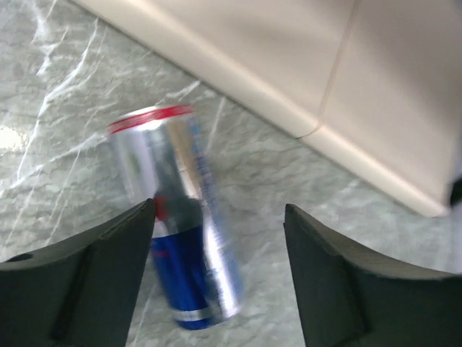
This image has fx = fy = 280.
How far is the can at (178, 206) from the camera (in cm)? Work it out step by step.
Physical size ≈ 12.9 cm
Edges: (146, 108), (217, 322)
Size in pixels = √((217 − 146)² + (322 − 108)²) = 225 px
Distance from the camera = focal length × physical size / size in pixels = 280 × 12.9 / 225 = 16.1 cm
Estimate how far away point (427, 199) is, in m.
0.32
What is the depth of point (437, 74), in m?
0.32
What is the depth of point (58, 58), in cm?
16.8
